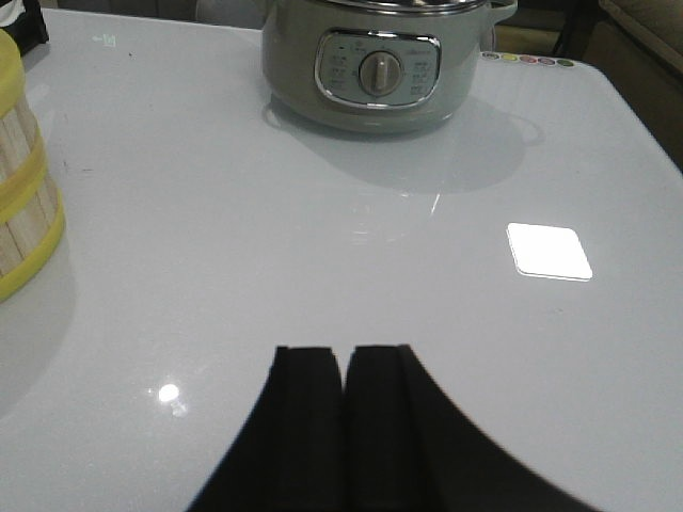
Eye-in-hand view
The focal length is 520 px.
1. closer to camera: point [574, 306] or point [92, 63]?
a. point [92, 63] b. point [574, 306]
b
2. Could you estimate how far point [641, 73] is from the camera?
a. 4983mm b. 1332mm c. 2577mm d. 689mm
b
3. What's the depth to point [425, 241]?
a. 204mm b. 670mm c. 303mm d. 450mm
d
4. How far do you reckon point [92, 63] is from point [425, 241]?
a. 1090mm b. 489mm c. 730mm d. 327mm
b
5. Looking at this photo, what's the depth of point [34, 403]?
a. 677mm b. 3147mm c. 314mm d. 1460mm
c
6. Camera-to-point [470, 95] range?
a. 4211mm b. 686mm c. 1256mm d. 2300mm
b
7. Could you estimate how far point [265, 324] is from the camera?
a. 203mm b. 371mm
b
